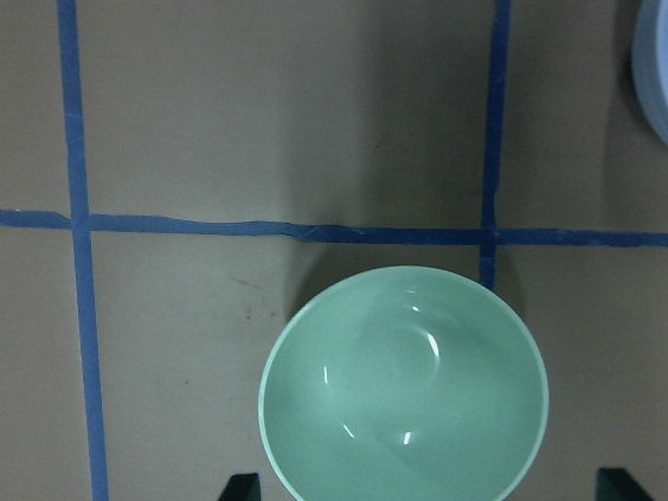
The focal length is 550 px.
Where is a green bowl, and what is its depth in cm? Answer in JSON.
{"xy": [404, 397], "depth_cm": 34.9}
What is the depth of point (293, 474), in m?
0.29
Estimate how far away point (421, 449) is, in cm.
34.2
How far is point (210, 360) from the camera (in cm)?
34.1
